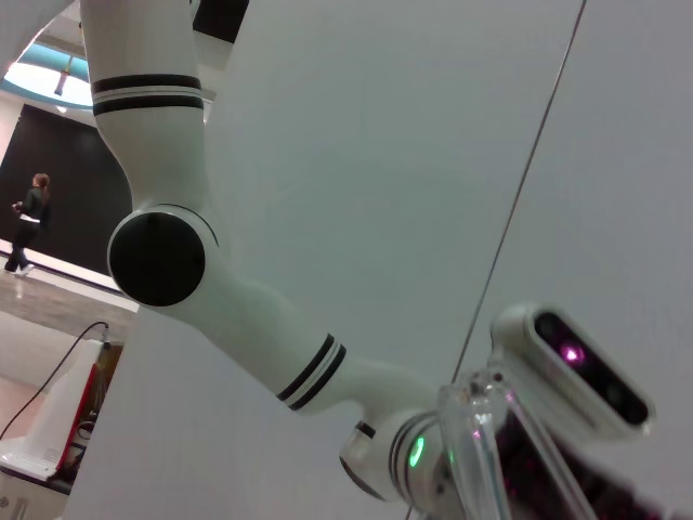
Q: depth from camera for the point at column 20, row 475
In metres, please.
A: The camera is 2.147 metres from the point at column 20, row 475.
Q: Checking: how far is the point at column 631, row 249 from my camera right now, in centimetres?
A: 77.1 centimetres from the camera.
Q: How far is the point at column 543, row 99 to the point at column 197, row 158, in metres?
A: About 0.486 metres apart.
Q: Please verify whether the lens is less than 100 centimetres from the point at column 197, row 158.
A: Yes
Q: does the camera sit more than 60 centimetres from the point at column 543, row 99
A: Yes
